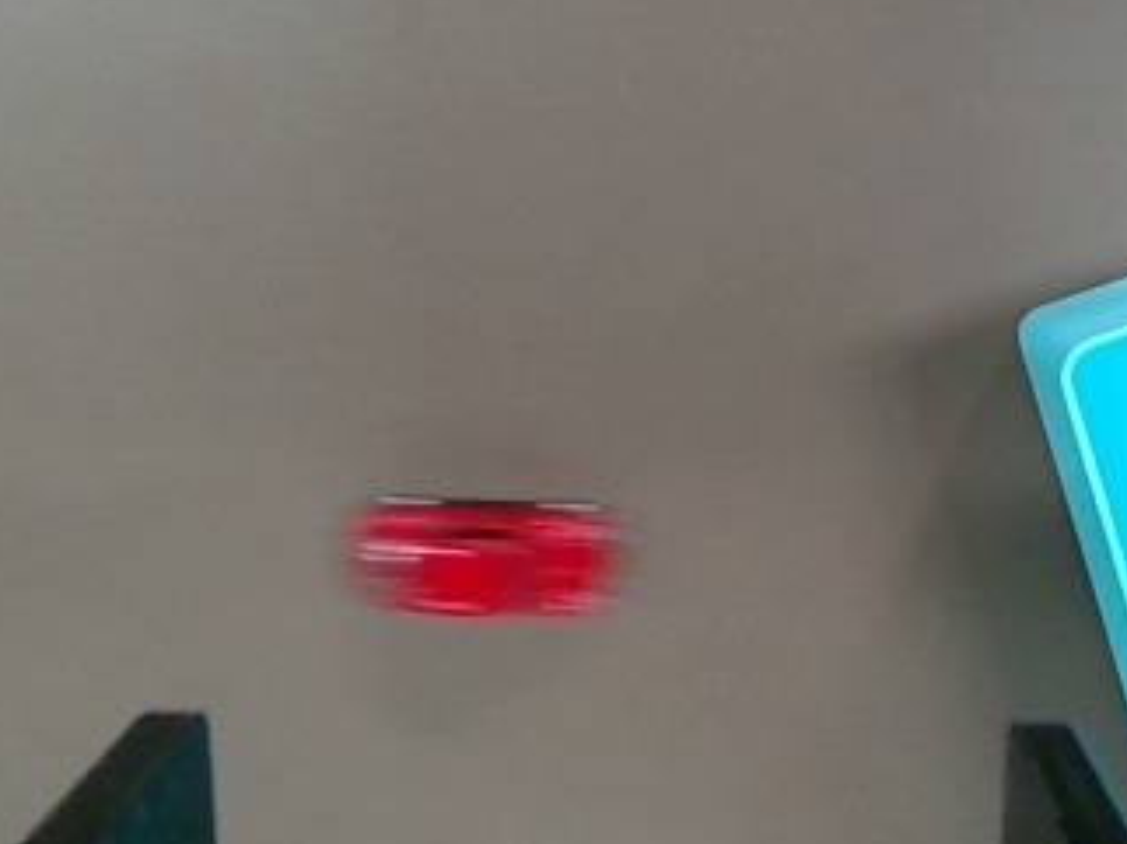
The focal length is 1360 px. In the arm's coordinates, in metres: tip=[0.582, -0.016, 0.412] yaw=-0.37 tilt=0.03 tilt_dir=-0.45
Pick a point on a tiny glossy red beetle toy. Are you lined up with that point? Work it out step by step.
Tiny glossy red beetle toy: at (488, 555)
Where the gripper would land: (647, 283)
Offset right in the image ≈ -0.070 m
Offset up in the image ≈ -0.111 m
Image right, in the arm's axes = (cos(yaw), sin(yaw)) = (cos(-0.37), sin(-0.37)) = (0.932, -0.362)
Image up, in the arm's axes = (-sin(yaw), cos(yaw)) = (0.362, 0.932)
Move = offset right × image right + offset up × image up = -0.070 × (0.932, -0.362) + (-0.111) × (0.362, 0.932) = (-0.105, -0.078) m
New position = tip + move = (0.582, -0.016) + (-0.105, -0.078) = (0.477, -0.094) m
Length of the move = √((-0.105)² + (-0.078)²) = 0.131 m
Lined up (within 0.02 m)? 0.131 ≥ 0.02, so no
